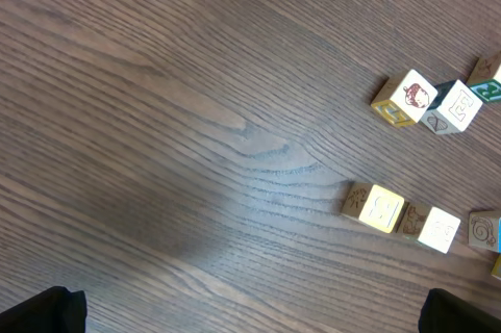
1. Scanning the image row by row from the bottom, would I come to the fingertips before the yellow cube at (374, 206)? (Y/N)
Y.
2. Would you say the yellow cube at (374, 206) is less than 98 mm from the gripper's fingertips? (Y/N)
N.
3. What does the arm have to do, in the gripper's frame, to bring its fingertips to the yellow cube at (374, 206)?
104 mm right, 55 mm down, 158 mm forward.
